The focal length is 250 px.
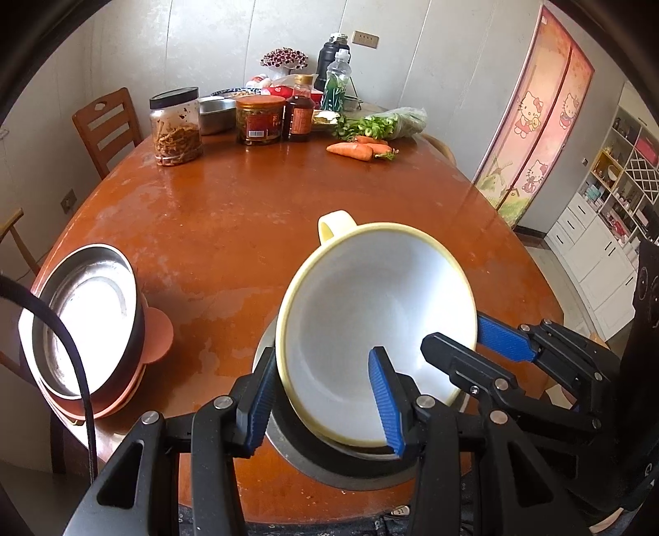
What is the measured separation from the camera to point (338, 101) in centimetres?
57.7

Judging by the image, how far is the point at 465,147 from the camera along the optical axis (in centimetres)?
128.3

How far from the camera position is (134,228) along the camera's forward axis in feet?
0.841

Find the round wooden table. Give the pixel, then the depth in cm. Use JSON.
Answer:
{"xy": [231, 215], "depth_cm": 29.4}

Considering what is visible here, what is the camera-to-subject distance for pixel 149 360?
5.59 inches

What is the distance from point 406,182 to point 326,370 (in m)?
0.421

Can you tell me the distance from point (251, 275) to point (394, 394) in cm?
19.4

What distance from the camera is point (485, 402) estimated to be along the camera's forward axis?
3.43 inches

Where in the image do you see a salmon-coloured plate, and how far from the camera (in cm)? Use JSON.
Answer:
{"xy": [158, 334], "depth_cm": 15.6}

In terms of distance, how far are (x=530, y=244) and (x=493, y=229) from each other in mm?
2550

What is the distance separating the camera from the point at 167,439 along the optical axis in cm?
5.9

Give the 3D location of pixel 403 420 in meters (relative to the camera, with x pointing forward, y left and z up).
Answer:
(0.070, -0.024, -0.042)

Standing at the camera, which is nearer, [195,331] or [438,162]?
[195,331]

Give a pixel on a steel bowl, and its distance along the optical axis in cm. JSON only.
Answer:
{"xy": [329, 466], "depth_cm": 11.5}

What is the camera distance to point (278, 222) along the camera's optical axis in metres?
0.297

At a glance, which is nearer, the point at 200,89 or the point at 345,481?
the point at 345,481

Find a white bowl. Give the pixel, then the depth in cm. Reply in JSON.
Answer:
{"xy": [370, 313], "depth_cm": 14.6}

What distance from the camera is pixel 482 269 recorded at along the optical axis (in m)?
0.317

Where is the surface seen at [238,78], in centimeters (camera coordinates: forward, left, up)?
(81.3, 41.0, 96.7)

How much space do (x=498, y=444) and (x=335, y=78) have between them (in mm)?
774
